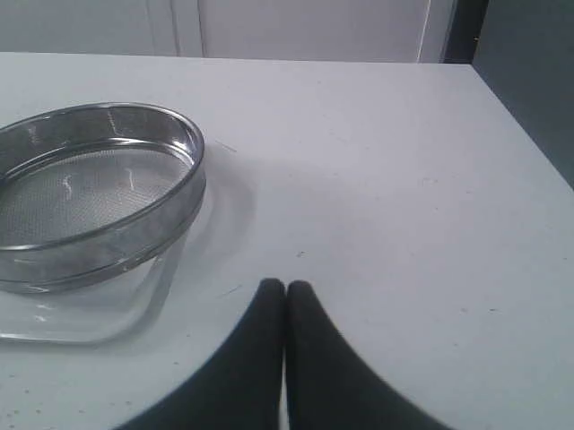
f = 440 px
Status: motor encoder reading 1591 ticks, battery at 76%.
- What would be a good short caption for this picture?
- Round metal mesh pan on a white table
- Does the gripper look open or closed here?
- It looks closed, with the two dark fingers meeting along a thin line at the bottom of the view.
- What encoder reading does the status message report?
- The status message reports an encoder reading of 1591 ticks.
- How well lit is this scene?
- It is fairly bright and evenly lit, with only soft shadows on the white surface.
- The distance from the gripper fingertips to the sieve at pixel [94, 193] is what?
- 34.5 cm
